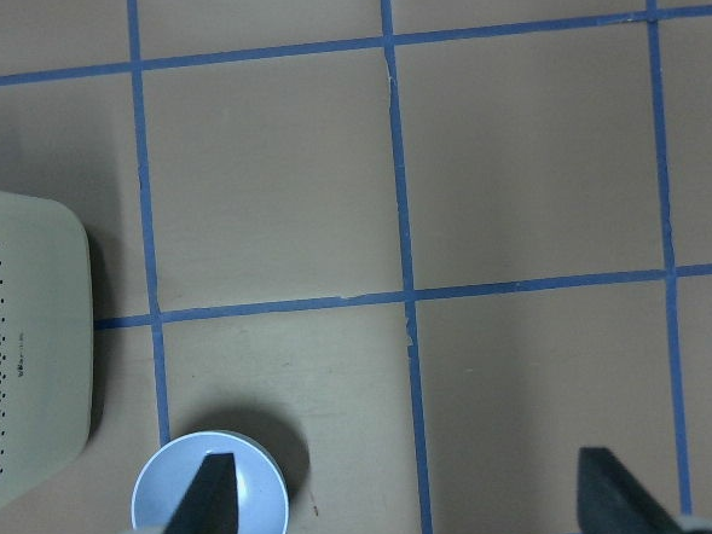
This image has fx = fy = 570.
Operator: Where along the depth axis is pixel x=545, y=103, counting from the camera? In centimetres, please. Leave out the unit.
Robot: 50.6
Operator: What distance separates pixel x=91, y=27 from the camera? In centimetres, please. Leave out the unit.
Robot: 52.2
Operator: Any idea how far pixel x=701, y=424 is from pixel x=666, y=99? In centimetres, please. Leave out the unit.
Robot: 30.1
Operator: What's the distance to pixel x=322, y=335 from the camera position? In centimetres, please. Leave out the unit.
Robot: 53.5
Operator: Along the viewing direction, how far away is pixel x=701, y=424? In centimetres, please. Leave out the unit.
Robot: 51.9
Operator: What's the distance to pixel x=125, y=317 from the camera position? In centimetres, please. Leave out the unit.
Robot: 54.3
Operator: What depth does the camera see pixel x=450, y=99 at? In centimetres, please. Leave out the unit.
Robot: 51.1
Operator: Would you say pixel x=666, y=99 sits under 67 cm away from the camera?
Robot: yes
